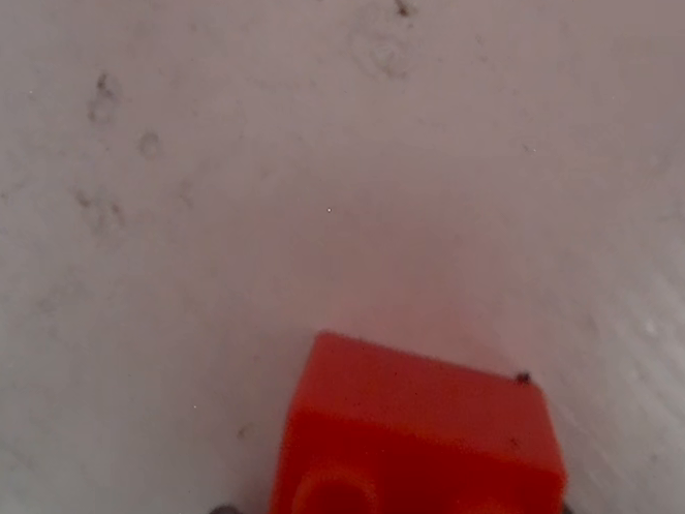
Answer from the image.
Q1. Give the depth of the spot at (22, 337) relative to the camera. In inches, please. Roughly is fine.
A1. About 4 inches from the camera.

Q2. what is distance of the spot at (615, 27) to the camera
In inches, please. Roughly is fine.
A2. 3 inches.

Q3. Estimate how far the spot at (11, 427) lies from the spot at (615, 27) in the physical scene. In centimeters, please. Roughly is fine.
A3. My estimate is 10 centimeters.

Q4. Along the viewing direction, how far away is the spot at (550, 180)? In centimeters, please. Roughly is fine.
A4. It's 9 centimeters away.

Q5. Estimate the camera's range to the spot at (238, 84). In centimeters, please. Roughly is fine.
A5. Depth: 9 centimeters.

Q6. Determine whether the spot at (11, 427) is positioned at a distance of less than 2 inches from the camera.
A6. No.

